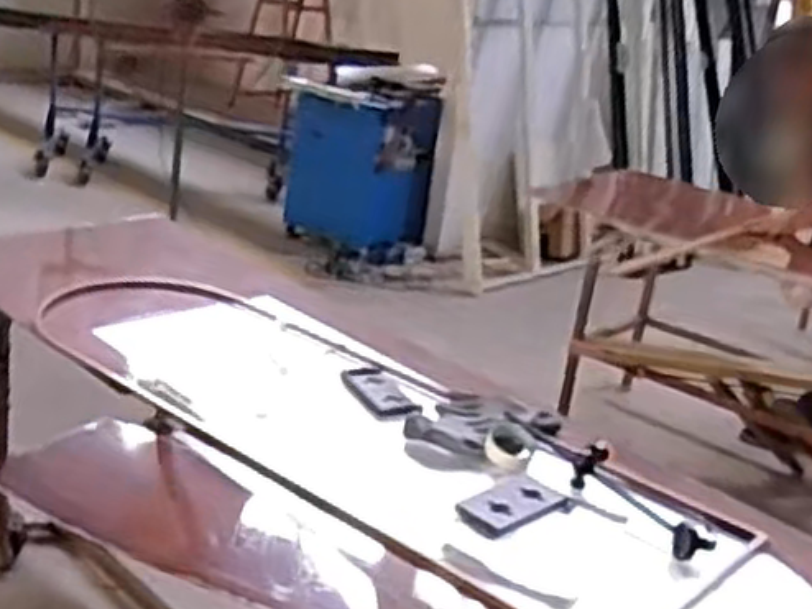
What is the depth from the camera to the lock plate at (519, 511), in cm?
169.6
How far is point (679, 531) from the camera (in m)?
1.68
